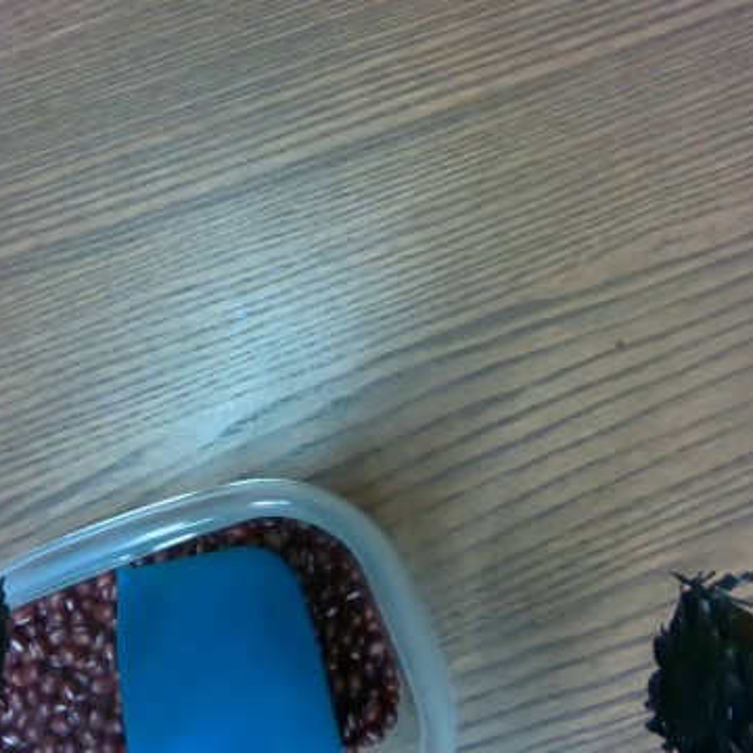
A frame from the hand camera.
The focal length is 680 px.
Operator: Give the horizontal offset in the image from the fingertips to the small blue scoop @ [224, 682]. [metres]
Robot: Left 0.03 metres
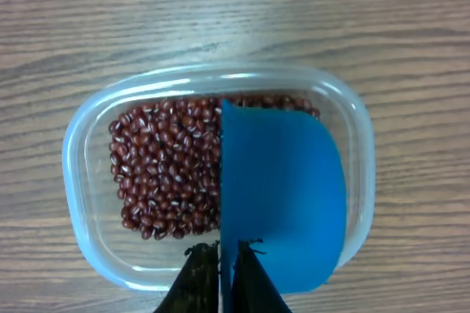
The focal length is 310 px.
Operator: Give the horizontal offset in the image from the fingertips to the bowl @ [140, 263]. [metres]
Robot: Left 0.07 metres
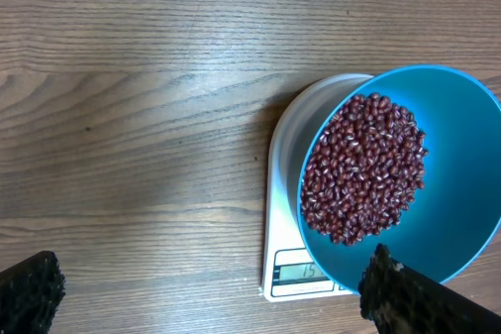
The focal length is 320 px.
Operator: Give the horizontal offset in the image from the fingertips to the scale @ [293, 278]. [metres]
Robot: Right 0.07 metres
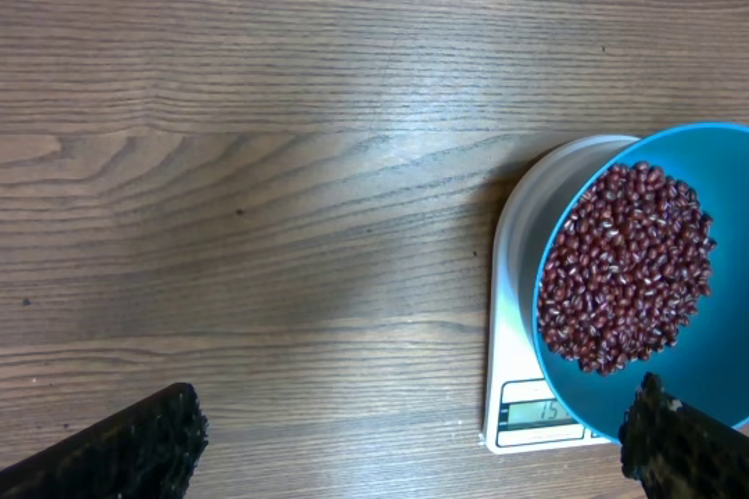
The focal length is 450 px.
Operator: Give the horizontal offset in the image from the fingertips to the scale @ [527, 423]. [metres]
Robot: Right 0.07 metres
